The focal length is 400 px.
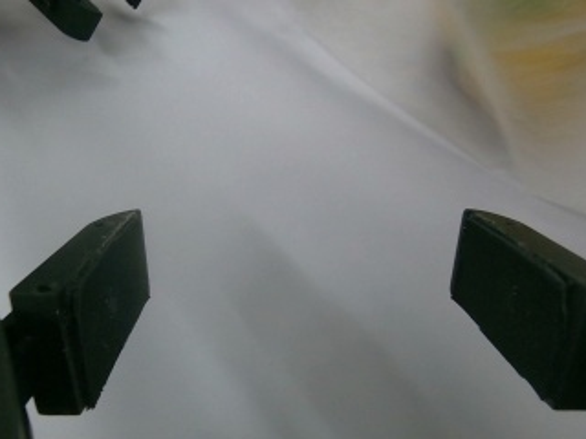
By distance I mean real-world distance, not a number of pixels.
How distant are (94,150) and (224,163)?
0.068 metres

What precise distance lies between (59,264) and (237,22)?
208 mm

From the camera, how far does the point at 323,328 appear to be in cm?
13.1

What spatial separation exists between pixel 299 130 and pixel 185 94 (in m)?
0.068

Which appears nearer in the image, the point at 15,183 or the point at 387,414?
the point at 387,414

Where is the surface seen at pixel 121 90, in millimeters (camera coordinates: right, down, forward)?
(-93, -70, 212)

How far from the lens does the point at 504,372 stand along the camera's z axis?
0.388 feet

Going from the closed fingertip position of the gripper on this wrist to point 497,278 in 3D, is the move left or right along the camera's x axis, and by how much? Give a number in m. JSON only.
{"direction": "right", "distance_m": 0.039}

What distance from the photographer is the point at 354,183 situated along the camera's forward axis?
16.2 cm

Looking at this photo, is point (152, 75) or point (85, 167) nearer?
point (85, 167)

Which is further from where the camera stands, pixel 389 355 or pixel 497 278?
pixel 389 355

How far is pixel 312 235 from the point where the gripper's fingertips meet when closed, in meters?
0.038

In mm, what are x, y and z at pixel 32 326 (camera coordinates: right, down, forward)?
(-43, 17, 63)

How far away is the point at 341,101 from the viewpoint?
0.620ft

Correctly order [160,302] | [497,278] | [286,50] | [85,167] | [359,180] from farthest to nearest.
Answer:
[286,50] → [85,167] → [359,180] → [160,302] → [497,278]

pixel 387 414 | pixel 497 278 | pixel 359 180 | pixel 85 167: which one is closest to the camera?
pixel 497 278

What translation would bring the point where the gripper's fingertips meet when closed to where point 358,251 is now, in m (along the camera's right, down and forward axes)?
(0.019, 0.003, 0.032)

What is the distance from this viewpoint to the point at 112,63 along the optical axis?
22.7 centimetres

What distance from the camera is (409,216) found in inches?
5.92

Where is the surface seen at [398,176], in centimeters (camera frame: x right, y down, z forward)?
(4.2, -1.7, 16.1)

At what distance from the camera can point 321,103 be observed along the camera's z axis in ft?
0.623

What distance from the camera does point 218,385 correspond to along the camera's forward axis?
0.124 meters

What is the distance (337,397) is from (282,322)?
0.029 metres

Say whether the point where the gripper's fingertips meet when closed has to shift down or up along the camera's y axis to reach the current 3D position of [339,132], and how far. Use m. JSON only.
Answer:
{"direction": "up", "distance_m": 0.047}

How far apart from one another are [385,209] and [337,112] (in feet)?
0.189

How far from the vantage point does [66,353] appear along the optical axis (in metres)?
0.063

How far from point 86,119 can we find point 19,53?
0.094m
